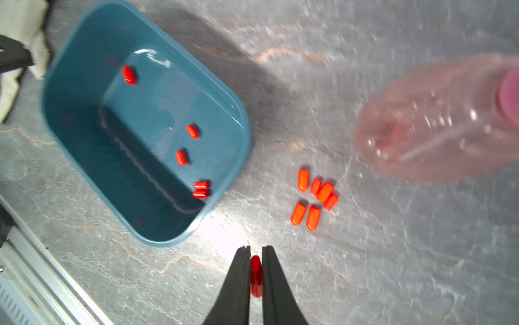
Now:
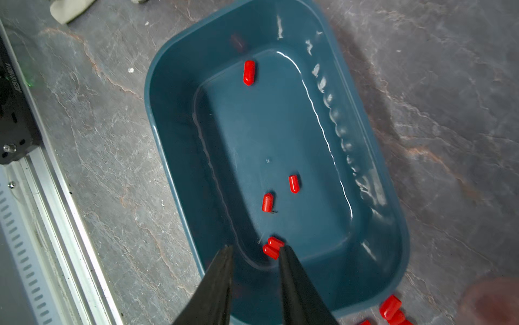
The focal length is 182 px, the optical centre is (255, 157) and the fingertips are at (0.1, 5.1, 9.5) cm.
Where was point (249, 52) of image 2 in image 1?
[123, 62]
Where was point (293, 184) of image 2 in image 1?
[192, 132]
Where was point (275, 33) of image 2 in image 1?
[129, 38]
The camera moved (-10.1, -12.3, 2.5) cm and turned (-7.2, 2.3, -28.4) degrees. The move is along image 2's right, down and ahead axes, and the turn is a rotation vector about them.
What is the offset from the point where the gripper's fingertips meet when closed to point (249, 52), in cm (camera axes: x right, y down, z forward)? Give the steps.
Match in image 1: (123, 62)
Lens distortion: small
Corrected for the turn = (123, 62) rotated by (7.2, -2.3, 28.4) degrees = (173, -34)
Disparity in y = -34 - 52 = -86 px
Pixels from centre = -34 - 157 = -191 px
Depth = (focal length × move down - pixels from centre × move ahead) / disparity = (182 × (-12.3) - (-191) × 2.5) / (-86) = (-2238.6 - (-477.5)) / (-86) = -1761.1 / (-86) = 20.5 cm
Right of the camera ≈ -0.7 cm
Down from the camera ≈ -11.0 cm
From the fingertips = (right, down, depth) - fingertips = (-0.7, -11.0, 20.5) - (0.1, 5.1, 9.5) = (-0.8, -16.1, 11.0) cm
Between the fingers? no
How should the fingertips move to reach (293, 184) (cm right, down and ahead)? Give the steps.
Match in image 1: (192, 132)
Lens distortion: small
Corrected for the turn = (192, 132) rotated by (7.2, -2.3, 28.4) degrees = (208, 78)
Disparity in y = 78 - 184 = -106 px
Pixels from centre = 78 - 157 = -79 px
Depth = (focal length × move down - pixels from centre × move ahead) / disparity = (182 × (-12.3) - (-79) × 2.5) / (-106) = (-2238.6 - (-197.5)) / (-106) = -2041.1 / (-106) = 19.3 cm
Right of the camera = (x - centre x) × depth / focal length = (293 - 255) × 19.3 / 182 = 4.0 cm
Down from the camera = (y - centre y) × depth / focal length = (184 - 157) × 19.3 / 182 = 2.9 cm
From the fingertips = (right, down, depth) - fingertips = (4.0, 2.9, 19.3) - (0.1, 5.1, 9.5) = (3.9, -2.2, 9.8) cm
Between the fingers? no
